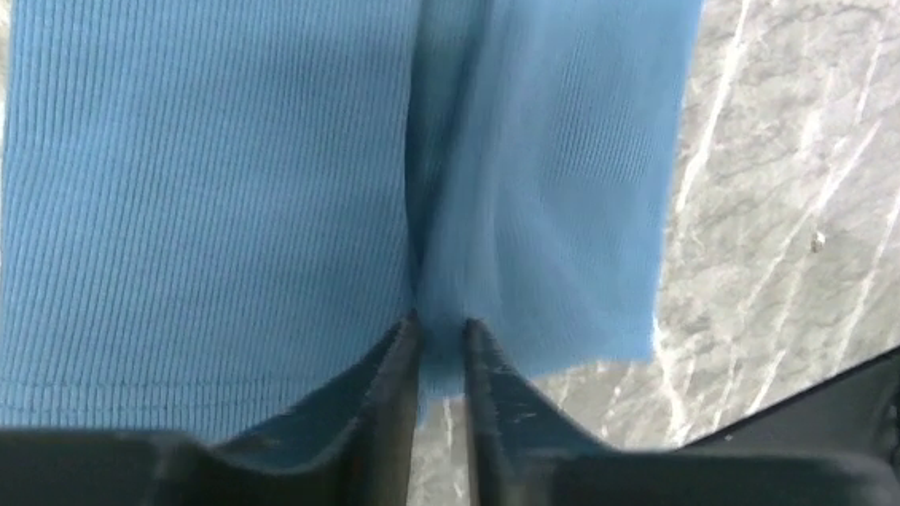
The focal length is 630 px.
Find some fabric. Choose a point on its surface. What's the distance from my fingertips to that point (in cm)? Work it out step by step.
Where the fingertips would meet: at (441, 331), depth ≈ 14.9 cm
Fabric: at (317, 102), depth ≈ 15.3 cm
Forward = object depth - fingertip depth = 15.3 - 14.9 = 0.4 cm
Right of the fingertips ≈ -3.1 cm
Down from the fingertips ≈ -5.6 cm
Distance = √(forward² + right² + down²) = √(0.4² + (-3.1)² + (-5.6)²) = 6.4 cm
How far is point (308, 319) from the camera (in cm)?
16.5
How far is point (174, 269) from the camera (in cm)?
14.9
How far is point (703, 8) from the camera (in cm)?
19.8
